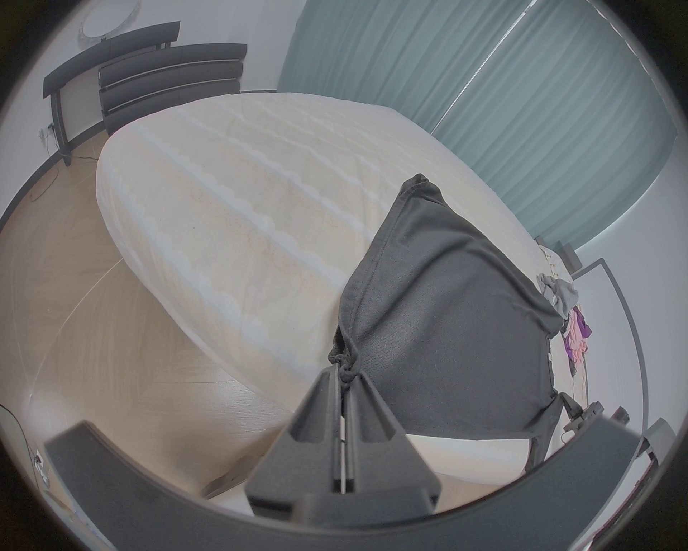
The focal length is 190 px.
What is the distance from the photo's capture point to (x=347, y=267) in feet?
0.580

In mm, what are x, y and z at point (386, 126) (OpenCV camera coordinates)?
(153, -528, 543)

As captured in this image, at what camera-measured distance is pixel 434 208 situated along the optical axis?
269 mm

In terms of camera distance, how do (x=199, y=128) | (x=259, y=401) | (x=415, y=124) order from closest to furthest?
1. (x=199, y=128)
2. (x=259, y=401)
3. (x=415, y=124)

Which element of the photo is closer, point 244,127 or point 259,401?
point 244,127

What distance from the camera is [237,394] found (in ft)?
1.300

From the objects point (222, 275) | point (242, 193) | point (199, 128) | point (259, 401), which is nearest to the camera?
point (222, 275)

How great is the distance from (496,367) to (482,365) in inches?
1.39

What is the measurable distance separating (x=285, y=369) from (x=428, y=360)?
0.405ft

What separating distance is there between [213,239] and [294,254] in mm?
73

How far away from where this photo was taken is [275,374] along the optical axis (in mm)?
127

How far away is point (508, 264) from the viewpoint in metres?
0.318

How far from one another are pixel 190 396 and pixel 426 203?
67.9 cm

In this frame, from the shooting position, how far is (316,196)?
208mm

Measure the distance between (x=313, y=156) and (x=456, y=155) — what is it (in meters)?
1.545

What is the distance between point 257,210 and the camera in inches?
6.53

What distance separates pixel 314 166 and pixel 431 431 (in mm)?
332

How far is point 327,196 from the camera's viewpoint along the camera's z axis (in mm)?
215

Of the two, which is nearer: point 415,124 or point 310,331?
point 310,331

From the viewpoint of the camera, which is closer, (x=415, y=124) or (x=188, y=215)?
(x=188, y=215)

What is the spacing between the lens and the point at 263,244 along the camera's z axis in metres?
0.153

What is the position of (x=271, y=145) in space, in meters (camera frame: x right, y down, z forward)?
(-0.104, -0.186, 0.223)

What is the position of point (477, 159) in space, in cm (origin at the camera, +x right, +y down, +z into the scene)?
(105.6, -91.3, 111.4)
